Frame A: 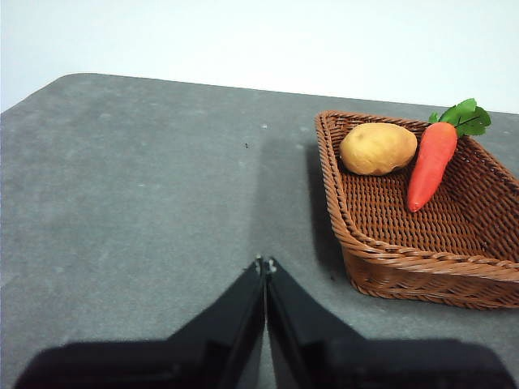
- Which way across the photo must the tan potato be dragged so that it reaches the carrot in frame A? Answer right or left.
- Right.
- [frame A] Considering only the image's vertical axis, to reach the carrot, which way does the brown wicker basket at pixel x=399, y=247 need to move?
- Up.
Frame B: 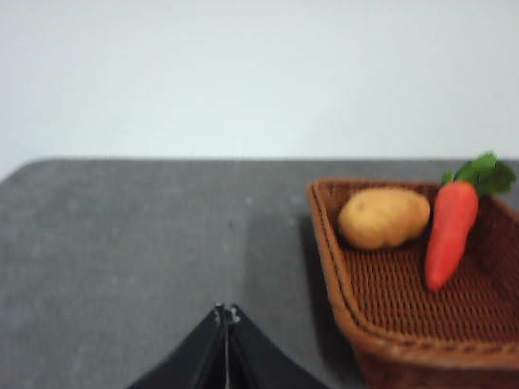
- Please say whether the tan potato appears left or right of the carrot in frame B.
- Left.
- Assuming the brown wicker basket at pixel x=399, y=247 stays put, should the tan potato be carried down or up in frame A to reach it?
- Down.
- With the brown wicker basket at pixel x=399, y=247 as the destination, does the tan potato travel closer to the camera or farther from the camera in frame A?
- Closer.
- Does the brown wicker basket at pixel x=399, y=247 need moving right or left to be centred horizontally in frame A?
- Left.
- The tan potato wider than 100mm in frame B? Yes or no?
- No.
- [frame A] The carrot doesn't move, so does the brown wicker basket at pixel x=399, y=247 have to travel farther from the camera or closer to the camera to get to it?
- Farther.
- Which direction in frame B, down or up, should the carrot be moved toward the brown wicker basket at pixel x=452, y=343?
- Down.
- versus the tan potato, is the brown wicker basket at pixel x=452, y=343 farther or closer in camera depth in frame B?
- Closer.
